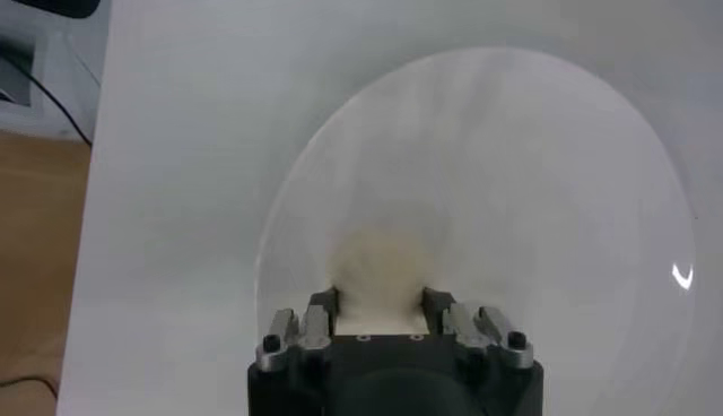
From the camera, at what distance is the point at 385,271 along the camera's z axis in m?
0.26

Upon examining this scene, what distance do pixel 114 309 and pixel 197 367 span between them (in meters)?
0.06

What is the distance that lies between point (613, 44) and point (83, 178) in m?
0.96

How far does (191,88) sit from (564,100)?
0.784 feet

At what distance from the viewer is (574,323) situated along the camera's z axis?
0.916 feet

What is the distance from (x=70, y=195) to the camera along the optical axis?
0.80 m

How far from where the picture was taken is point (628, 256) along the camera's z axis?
10.84 inches

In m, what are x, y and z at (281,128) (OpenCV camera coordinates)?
(-0.052, -0.055, 0.235)

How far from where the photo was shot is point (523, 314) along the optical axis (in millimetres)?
271

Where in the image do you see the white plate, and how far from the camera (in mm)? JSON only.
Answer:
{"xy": [542, 171], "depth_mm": 261}

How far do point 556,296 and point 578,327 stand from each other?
32mm

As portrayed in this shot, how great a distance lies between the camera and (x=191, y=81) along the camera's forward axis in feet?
0.73

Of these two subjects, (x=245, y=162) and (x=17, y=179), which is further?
(x=17, y=179)

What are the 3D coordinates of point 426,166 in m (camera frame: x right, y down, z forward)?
(0.041, -0.032, 0.247)

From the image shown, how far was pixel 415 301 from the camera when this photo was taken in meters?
0.27

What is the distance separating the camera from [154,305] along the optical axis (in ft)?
0.75

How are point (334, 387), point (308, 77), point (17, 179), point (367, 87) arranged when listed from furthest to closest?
point (17, 179) > point (308, 77) > point (367, 87) > point (334, 387)
